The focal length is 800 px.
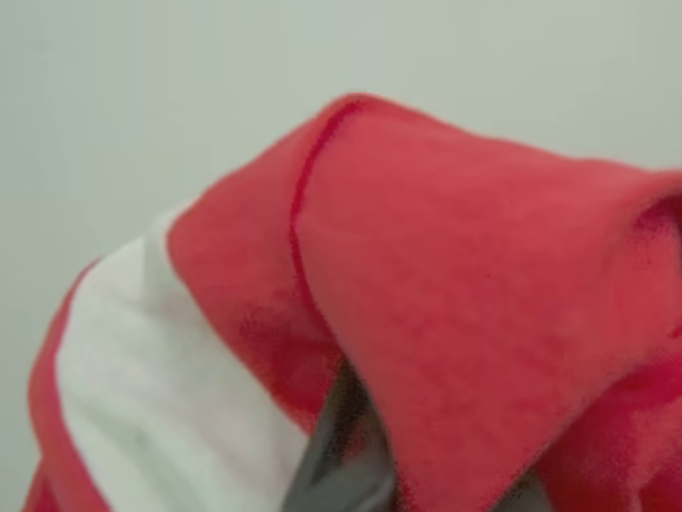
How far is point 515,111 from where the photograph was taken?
71.1cm

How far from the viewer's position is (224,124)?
0.615 metres

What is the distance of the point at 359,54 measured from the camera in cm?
63.6

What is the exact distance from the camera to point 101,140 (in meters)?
0.585

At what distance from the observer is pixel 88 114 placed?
0.575 meters

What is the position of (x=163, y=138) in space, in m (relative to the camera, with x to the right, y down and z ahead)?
(-0.130, -0.086, 0.601)

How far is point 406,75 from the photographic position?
65.9 cm

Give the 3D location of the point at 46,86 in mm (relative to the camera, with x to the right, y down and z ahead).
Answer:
(-200, -115, 560)

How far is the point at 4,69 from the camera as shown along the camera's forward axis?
1.791 ft

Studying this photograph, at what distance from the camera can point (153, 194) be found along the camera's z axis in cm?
61.2

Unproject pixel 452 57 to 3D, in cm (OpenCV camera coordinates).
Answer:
(9.4, -16.6, 66.9)

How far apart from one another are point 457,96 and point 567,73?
0.116m

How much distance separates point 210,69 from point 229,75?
0.60 inches

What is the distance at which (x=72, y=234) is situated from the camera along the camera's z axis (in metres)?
0.598
